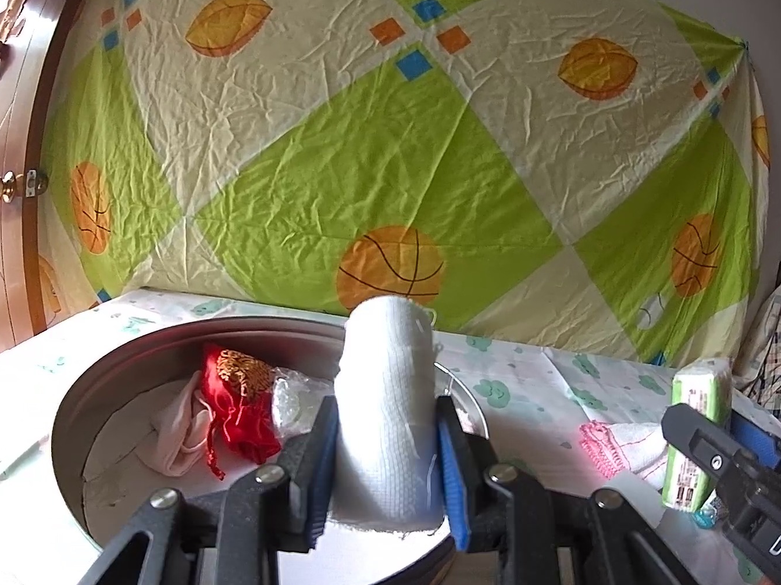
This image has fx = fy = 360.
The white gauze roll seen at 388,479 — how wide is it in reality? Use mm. 29 millimeters.
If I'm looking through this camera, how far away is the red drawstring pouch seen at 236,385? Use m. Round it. 0.24 meters.
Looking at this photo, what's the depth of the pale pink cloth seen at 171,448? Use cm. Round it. 19 centimeters.
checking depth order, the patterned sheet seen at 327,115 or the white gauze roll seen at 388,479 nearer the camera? The white gauze roll.
